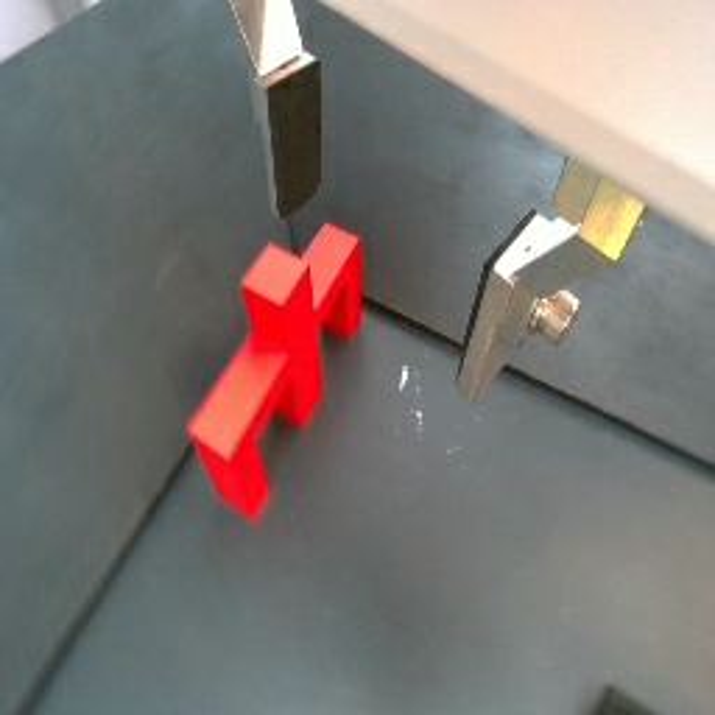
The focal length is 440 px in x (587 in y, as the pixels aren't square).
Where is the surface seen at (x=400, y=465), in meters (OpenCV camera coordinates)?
(0.037, 0.056, 0.313)

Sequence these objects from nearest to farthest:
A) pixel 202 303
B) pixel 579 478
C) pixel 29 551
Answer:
pixel 29 551, pixel 579 478, pixel 202 303

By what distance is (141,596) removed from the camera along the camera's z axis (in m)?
0.28

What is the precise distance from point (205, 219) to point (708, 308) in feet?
1.19

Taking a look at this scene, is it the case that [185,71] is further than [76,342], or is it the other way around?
[185,71]

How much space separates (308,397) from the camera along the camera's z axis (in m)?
0.32

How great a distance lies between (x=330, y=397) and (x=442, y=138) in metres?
0.18

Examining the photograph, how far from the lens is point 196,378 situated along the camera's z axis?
1.068 ft

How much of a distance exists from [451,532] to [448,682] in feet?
0.22

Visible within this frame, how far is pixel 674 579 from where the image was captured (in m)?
0.27

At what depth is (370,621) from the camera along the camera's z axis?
26.5 centimetres

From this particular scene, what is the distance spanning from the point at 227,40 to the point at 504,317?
35.4 cm

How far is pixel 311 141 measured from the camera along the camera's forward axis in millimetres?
170

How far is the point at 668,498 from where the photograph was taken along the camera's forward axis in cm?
29.4

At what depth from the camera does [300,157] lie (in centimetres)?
17.1

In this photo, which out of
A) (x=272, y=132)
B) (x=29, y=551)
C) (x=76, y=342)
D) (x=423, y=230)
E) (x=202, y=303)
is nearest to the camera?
(x=272, y=132)

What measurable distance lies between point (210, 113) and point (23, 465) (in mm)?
236

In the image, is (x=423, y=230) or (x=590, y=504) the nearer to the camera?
(x=590, y=504)

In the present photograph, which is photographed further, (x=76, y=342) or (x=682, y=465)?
(x=682, y=465)

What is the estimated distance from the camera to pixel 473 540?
0.28m

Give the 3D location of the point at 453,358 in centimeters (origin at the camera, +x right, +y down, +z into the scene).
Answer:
(8.5, -0.1, 35.4)

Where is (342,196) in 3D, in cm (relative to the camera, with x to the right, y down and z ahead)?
(-0.6, -10.7, 38.1)

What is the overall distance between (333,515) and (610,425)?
0.686 ft
